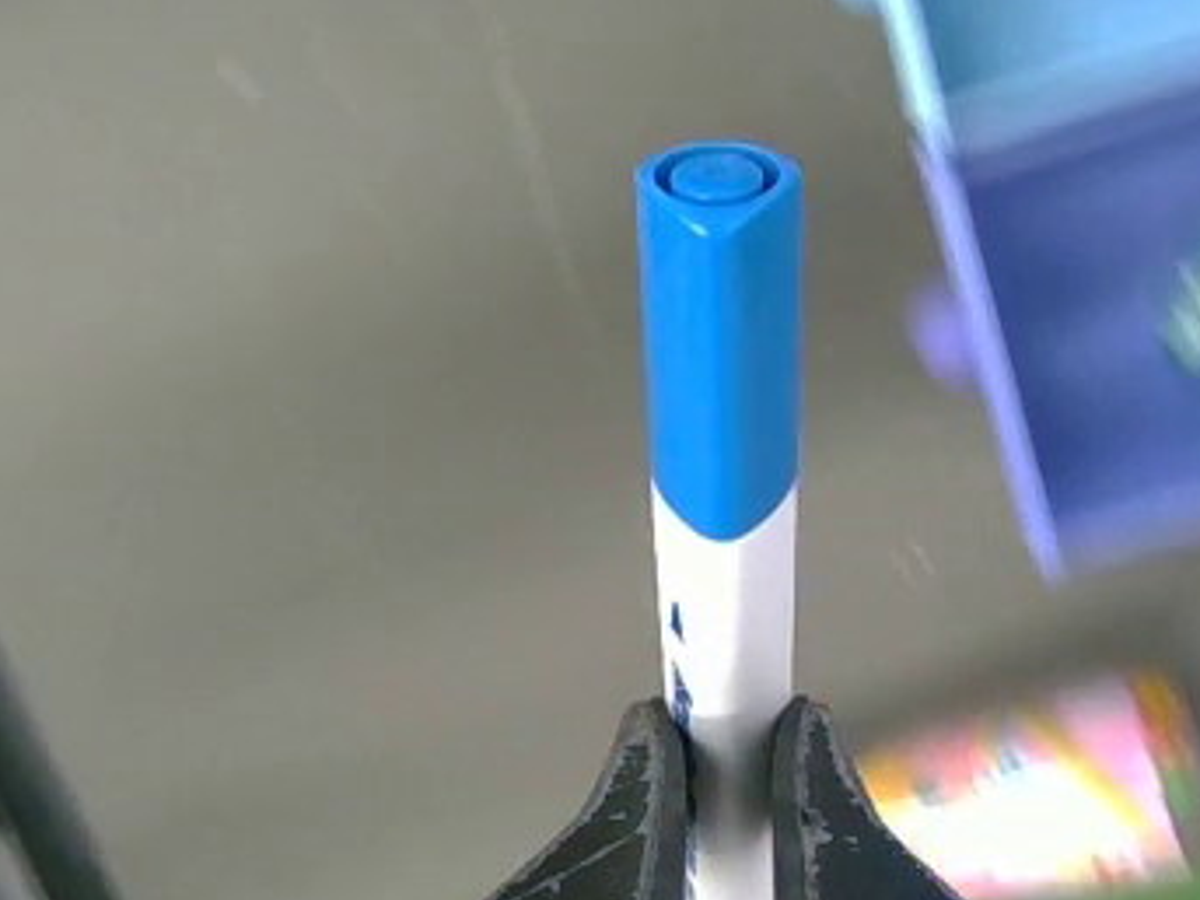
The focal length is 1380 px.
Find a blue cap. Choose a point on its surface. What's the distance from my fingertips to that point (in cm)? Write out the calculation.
Where the fingertips would meet: at (742, 744), depth ≈ 14.9 cm
Blue cap: at (718, 204), depth ≈ 9.9 cm
Forward = object depth − fingertip depth = 9.9 − 14.9 = -5.0 cm
Right of the fingertips ≈ 0.0 cm
Down from the fingertips ≈ -4.6 cm
Distance = √(forward² + right² + down²) = √((-5.0)² + 0.0² + (-4.6)²) = 6.8 cm
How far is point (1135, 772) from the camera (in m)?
0.289
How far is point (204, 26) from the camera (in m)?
0.307
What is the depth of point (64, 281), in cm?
32.9
